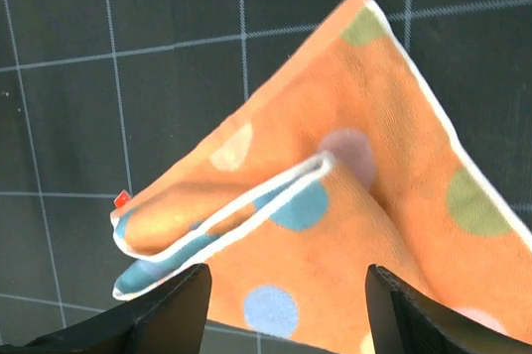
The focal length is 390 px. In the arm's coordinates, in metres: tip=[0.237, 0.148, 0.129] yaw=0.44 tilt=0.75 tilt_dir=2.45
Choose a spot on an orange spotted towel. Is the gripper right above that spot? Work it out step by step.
Orange spotted towel: pixel (341, 172)
Where the gripper would land: (342, 231)
Error right in the picture ≈ 0.000 m
Error up in the picture ≈ 0.034 m
Picture right, in the arm's axes = (cos(yaw), sin(yaw)) = (cos(0.44), sin(0.44)) = (0.905, 0.426)
Picture up, in the arm's axes = (-sin(yaw), cos(yaw)) = (-0.426, 0.905)
Move = error right × picture right + error up × picture up = 0.000 × (0.905, 0.426) + 0.034 × (-0.426, 0.905) = (-0.014, 0.031) m
Goal = tip + move = (0.237, 0.148) + (-0.014, 0.031) = (0.223, 0.179) m
Length of the move = √((-0.014)² + 0.031²) = 0.034 m
Lined up (within 0.02 m)? 0.034 ≥ 0.02, so no
